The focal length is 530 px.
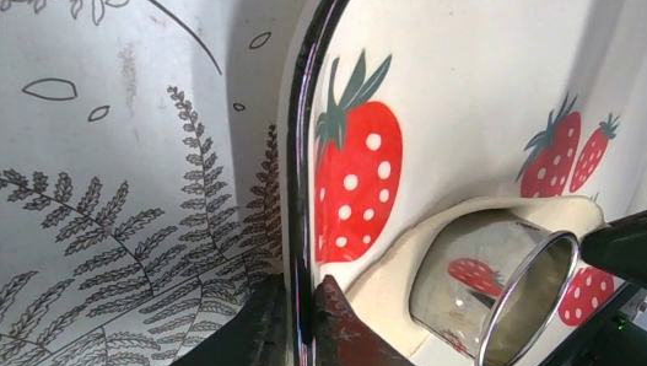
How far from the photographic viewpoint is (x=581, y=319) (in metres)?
0.360

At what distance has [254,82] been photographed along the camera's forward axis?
11.7 centimetres

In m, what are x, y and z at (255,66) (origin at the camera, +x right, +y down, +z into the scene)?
(-0.015, -0.025, 0.116)

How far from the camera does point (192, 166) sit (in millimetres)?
115

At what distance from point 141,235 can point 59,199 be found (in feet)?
0.066

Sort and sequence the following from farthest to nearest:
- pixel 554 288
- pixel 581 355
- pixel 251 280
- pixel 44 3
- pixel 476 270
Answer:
pixel 581 355 → pixel 554 288 → pixel 476 270 → pixel 251 280 → pixel 44 3

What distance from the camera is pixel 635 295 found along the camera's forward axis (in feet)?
1.596

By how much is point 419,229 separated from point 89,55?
12.1 cm

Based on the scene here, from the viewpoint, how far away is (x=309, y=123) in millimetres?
122

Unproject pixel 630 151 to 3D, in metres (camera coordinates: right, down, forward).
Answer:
(0.177, -0.018, 0.311)

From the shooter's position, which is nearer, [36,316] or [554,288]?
[36,316]

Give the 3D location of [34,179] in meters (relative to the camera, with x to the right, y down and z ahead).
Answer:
(-0.052, -0.001, 0.093)

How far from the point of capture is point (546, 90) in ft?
0.679

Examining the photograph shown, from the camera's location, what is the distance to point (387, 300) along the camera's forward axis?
0.181 metres

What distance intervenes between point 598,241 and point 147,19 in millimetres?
201

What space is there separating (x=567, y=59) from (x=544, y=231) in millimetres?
69

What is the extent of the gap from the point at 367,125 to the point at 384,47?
0.81 inches

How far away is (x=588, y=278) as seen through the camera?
34.8 cm

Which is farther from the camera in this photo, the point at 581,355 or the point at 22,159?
the point at 581,355

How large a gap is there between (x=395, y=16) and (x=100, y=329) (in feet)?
0.336

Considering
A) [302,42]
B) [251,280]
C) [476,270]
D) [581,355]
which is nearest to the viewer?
[302,42]

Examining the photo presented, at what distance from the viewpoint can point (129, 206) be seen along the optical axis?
108 millimetres

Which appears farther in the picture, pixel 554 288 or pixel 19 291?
pixel 554 288
